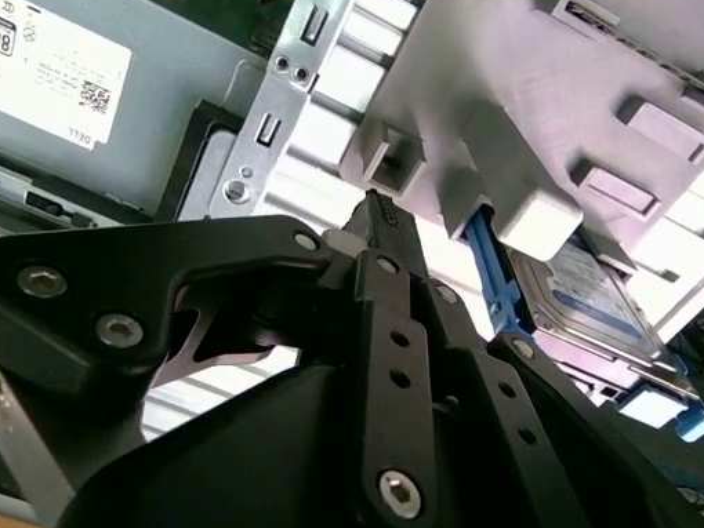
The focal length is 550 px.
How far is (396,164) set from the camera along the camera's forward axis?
0.351m

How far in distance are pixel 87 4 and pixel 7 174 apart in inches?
2.78

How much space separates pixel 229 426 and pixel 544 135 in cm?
32.7

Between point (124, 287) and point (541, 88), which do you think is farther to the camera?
point (541, 88)

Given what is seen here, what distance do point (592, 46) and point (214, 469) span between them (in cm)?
33.6

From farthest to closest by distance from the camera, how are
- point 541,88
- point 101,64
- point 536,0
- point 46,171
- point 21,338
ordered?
point 541,88
point 536,0
point 46,171
point 101,64
point 21,338

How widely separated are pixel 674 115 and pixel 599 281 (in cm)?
11.5

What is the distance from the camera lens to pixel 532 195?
226 millimetres

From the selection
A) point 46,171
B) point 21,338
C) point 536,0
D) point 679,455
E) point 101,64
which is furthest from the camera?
point 679,455

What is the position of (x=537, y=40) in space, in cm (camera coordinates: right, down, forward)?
(10.9, -13.1, 32.1)

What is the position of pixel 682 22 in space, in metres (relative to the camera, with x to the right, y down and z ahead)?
(0.189, -0.138, 0.312)

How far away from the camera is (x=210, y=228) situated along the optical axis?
107mm

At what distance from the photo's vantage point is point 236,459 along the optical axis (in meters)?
0.069

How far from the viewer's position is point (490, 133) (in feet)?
1.047

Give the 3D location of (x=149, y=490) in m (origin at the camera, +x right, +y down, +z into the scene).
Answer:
(-0.023, 0.025, 0.060)

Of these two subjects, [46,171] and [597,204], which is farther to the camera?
[597,204]

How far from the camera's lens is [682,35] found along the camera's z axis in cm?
31.5

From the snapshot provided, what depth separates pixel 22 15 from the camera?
0.589 feet

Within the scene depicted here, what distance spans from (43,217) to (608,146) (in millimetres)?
323

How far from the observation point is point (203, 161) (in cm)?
19.4

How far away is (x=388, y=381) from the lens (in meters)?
0.085

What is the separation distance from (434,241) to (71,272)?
33.8 centimetres

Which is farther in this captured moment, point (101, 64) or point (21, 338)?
point (101, 64)
